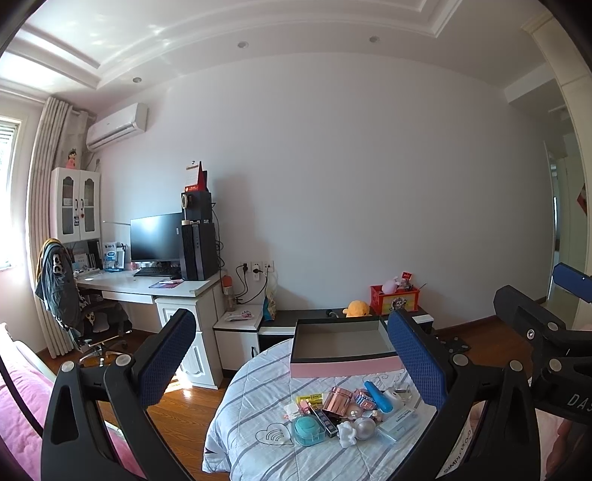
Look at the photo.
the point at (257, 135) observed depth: 1.67 metres
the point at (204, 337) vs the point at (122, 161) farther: The point at (122, 161)
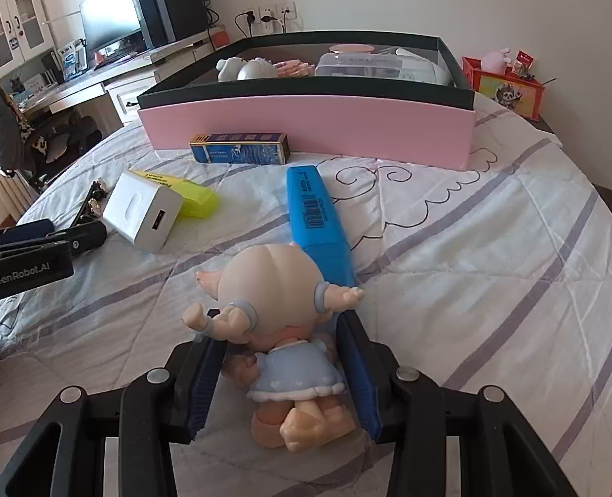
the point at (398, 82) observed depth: 0.17 metres
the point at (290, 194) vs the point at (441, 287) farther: The point at (290, 194)
